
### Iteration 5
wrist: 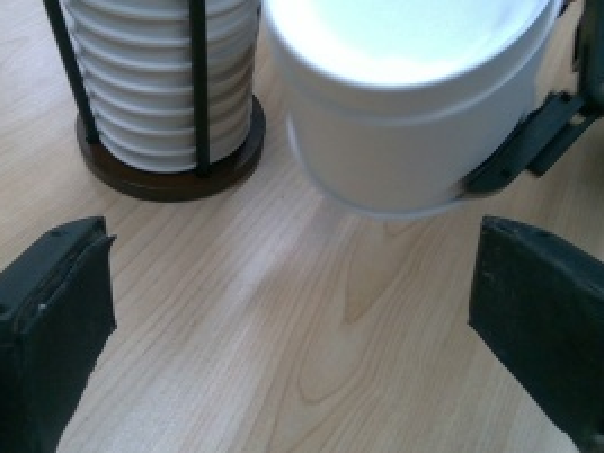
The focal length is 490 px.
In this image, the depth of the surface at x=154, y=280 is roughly 22.2 centimeters.

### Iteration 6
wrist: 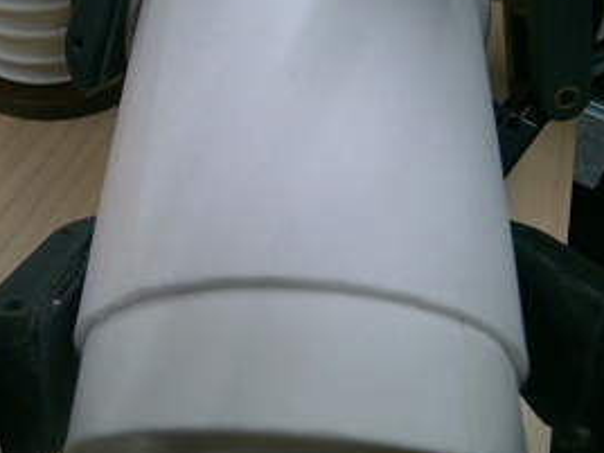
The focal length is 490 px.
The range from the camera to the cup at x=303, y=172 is 6.4 centimeters.
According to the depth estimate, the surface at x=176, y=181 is 6.5 centimeters from the camera.
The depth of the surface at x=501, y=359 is 6.5 centimeters.
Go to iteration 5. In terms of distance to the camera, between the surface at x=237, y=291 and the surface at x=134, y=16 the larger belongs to the surface at x=237, y=291.
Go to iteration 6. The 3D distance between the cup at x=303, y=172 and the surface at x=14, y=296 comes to 4.6 centimeters.
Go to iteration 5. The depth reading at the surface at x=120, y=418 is 18.5 centimeters.
